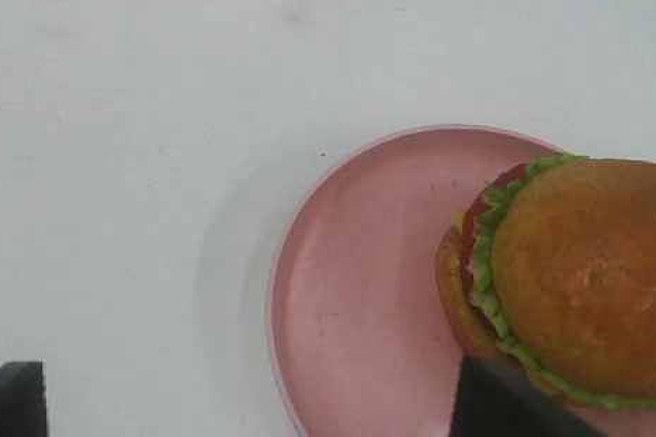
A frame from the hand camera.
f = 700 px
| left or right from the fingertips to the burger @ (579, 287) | right |
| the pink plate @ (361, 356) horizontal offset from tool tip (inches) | 2.3 to the right |
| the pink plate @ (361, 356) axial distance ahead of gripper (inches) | 7.5 |
